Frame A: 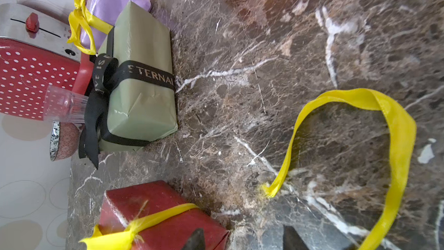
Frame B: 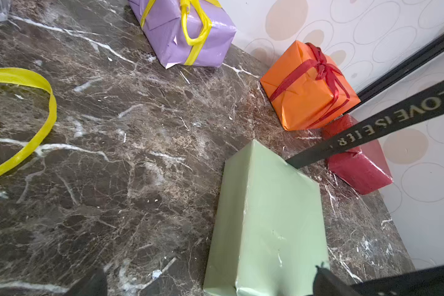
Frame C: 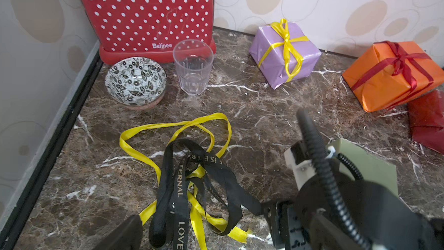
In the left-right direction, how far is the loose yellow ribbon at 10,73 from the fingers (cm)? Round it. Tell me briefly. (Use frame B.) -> I'd say 19 centimeters left.
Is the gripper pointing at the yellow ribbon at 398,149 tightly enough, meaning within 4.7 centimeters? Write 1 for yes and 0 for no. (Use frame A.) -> 0
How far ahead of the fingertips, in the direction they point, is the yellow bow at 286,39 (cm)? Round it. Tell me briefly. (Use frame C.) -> 41 centimeters ahead.
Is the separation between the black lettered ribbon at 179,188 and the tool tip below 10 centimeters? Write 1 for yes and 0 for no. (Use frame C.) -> 0
